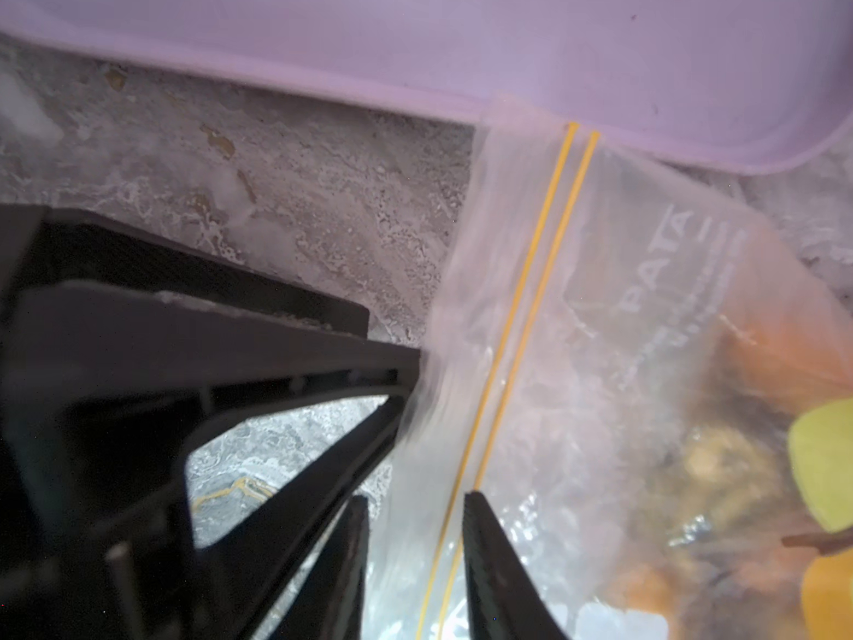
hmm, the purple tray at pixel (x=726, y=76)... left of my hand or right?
Right.
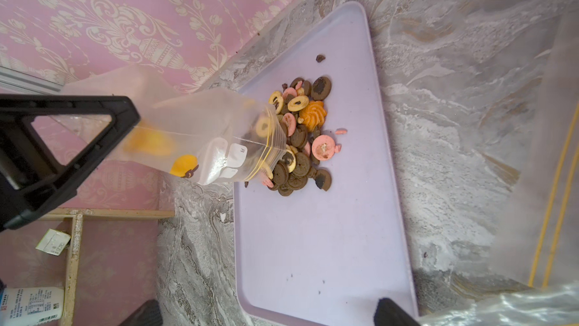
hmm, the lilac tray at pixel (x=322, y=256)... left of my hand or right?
Right.
